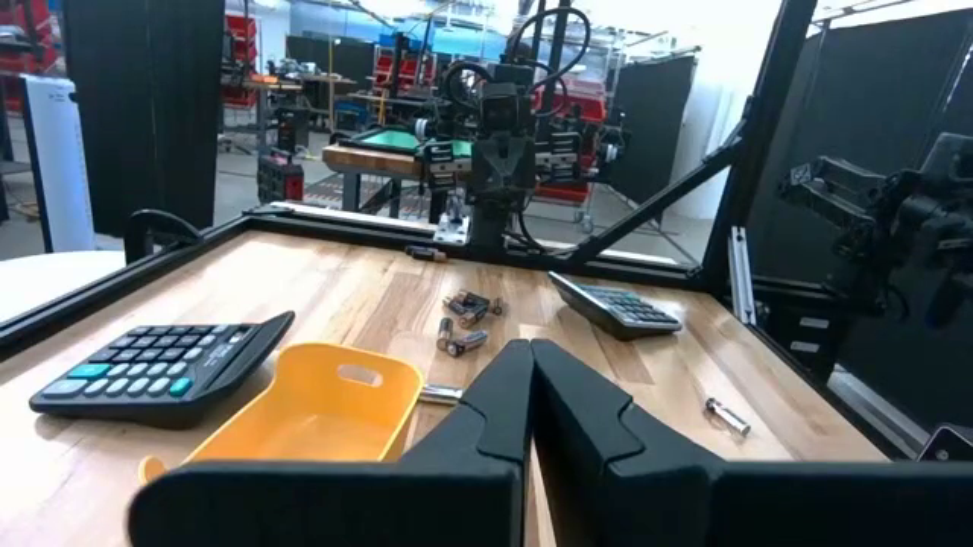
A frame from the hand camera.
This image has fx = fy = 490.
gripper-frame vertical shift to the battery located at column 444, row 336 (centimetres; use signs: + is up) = -17.8
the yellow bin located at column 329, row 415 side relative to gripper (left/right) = left
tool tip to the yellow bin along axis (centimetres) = 20.9
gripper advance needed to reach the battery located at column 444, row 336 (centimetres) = 36.6
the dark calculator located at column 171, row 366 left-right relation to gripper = left
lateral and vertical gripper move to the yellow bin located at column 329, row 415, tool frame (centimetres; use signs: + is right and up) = (-12.9, -16.3)
